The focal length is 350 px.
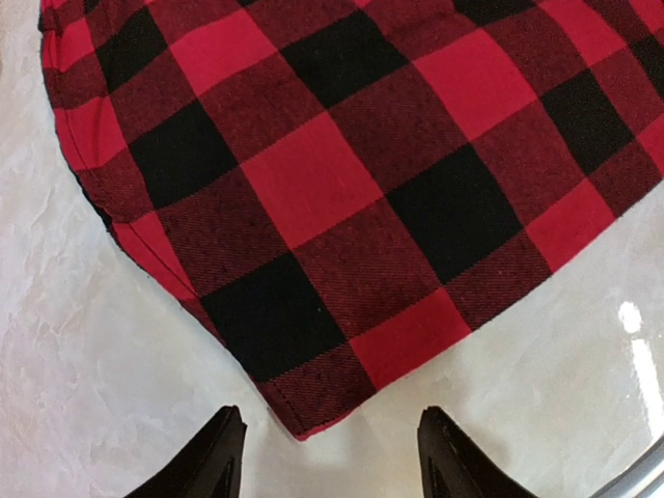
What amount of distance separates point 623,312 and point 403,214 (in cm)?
10.8

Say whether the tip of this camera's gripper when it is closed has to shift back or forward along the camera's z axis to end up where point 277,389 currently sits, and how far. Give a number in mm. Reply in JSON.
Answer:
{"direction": "forward", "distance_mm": 30}

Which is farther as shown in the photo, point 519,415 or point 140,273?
point 140,273

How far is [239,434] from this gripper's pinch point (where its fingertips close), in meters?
0.027

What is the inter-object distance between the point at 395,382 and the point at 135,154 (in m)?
0.143

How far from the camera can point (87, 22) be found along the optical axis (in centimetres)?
15.1

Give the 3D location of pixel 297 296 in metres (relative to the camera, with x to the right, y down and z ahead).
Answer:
(-0.012, 0.019, 0.126)

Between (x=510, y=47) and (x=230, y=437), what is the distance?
177 millimetres

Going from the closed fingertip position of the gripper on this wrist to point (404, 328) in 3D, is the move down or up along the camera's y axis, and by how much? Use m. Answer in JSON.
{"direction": "up", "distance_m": 0.023}

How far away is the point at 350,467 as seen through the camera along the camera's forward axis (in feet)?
0.396

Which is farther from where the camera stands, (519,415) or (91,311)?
(91,311)

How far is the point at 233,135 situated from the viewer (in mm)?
133

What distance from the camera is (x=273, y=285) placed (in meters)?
0.127

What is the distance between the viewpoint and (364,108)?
12.8 centimetres

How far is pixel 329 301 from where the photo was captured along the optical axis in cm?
12.4

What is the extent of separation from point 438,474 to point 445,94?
130 millimetres

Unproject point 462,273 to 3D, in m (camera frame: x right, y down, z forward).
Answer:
(0.048, 0.011, 0.121)

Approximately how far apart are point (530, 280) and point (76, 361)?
20.7 centimetres

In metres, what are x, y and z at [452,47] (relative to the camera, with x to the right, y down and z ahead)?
(0.052, -0.082, 0.126)

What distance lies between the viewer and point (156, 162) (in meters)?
0.135

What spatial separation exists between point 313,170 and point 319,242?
27mm

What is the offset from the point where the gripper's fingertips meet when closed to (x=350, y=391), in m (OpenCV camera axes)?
(0.007, 0.001, 0.027)

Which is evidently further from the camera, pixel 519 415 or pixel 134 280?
pixel 134 280

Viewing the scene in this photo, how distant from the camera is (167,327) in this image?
133mm

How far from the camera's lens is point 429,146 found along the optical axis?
0.411 ft
